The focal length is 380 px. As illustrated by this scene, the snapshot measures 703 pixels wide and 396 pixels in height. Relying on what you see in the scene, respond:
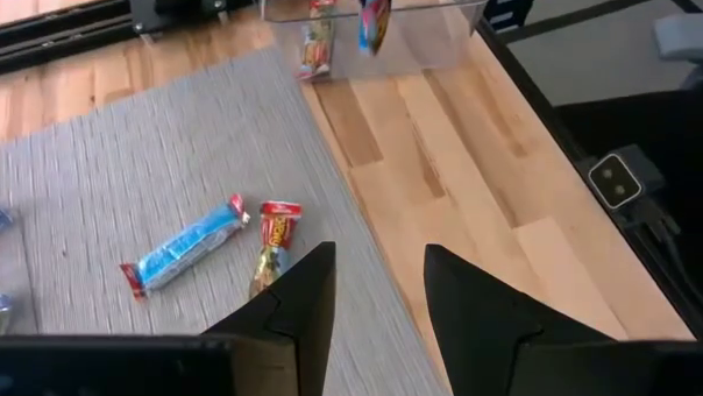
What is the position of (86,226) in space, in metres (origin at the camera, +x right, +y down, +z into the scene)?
(-0.285, 0.031, 0.402)

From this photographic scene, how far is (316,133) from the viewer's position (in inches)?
17.90

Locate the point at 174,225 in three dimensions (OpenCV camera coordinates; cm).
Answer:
(-18.8, 2.9, 39.8)

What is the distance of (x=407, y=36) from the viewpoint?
437 millimetres

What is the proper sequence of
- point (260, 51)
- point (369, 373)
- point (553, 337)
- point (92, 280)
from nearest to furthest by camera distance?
point (553, 337), point (369, 373), point (92, 280), point (260, 51)

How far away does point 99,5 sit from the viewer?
1.822ft

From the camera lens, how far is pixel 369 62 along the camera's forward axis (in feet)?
1.547

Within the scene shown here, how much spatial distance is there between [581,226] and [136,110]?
0.541m

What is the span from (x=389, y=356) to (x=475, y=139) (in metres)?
0.263

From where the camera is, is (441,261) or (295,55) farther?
(295,55)

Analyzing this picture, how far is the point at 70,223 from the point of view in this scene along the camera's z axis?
40.7cm

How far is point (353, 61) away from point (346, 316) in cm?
30.4

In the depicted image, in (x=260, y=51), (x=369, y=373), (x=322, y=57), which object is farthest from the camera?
(x=260, y=51)

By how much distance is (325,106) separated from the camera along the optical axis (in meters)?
0.474

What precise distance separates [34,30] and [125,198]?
34.1cm

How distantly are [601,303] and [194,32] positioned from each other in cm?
60.9

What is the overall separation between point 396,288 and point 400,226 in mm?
67

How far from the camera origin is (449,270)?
0.285 ft

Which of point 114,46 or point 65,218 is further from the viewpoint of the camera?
point 114,46

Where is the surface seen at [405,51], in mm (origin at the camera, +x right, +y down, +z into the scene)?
(66, -178, 459)

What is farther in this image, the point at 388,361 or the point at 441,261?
the point at 388,361

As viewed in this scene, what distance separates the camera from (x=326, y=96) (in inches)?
18.98

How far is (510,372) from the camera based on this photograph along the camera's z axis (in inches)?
2.45
